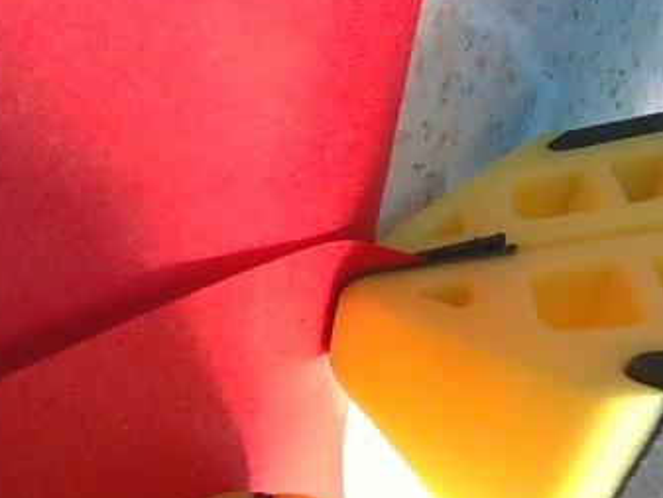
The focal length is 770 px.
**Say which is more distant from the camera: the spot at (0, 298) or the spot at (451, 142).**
spot at (451, 142)

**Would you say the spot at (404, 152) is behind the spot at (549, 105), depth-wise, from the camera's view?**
No.

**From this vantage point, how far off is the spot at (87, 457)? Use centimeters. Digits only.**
7.0

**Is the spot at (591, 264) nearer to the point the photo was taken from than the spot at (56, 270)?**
No.

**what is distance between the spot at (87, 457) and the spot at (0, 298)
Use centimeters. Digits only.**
2.0

